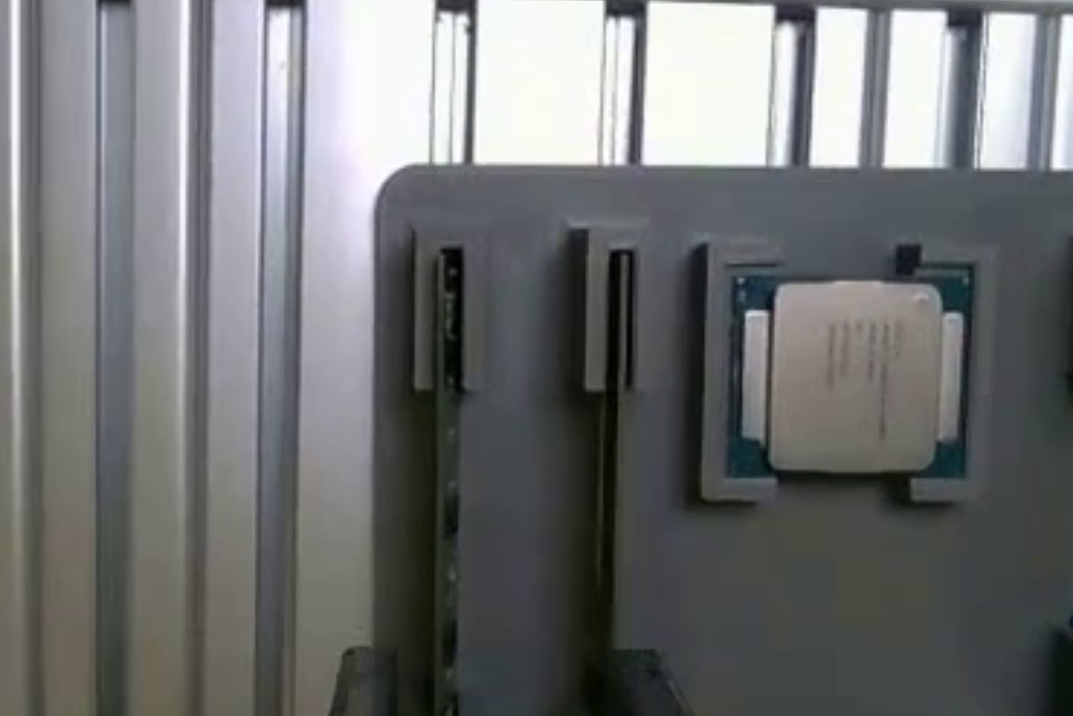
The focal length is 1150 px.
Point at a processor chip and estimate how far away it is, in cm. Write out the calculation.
Position in the image: (859, 343)
Edge pixels: (853, 470), (860, 282)
Size in the image = sqrt((860 - 853)^2 + (470 - 282)^2) = 188 px
Actual size ≈ 4.2 cm
Distance = focal length * actual size / size in the image = 1150 * 4.2 / 188 = 25.7 cm
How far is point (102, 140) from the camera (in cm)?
27.0
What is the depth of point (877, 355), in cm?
25.1
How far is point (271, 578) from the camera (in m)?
0.278
